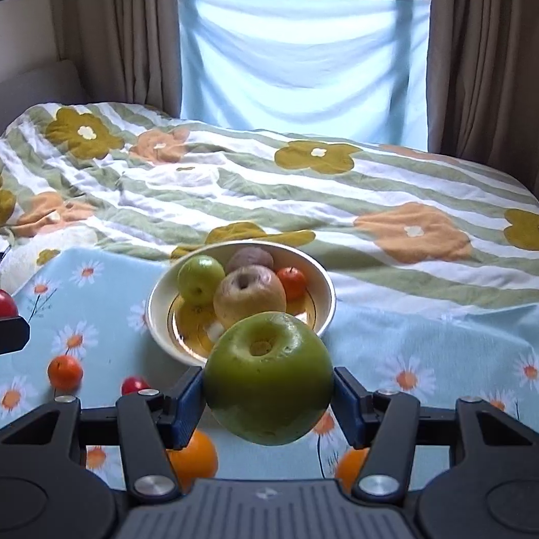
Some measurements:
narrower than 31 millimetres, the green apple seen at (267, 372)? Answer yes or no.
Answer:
No
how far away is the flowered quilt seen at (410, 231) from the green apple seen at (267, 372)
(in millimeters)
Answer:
Straight line: 825 millimetres.
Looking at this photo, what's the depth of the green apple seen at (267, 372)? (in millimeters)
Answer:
It's about 115 millimetres away.
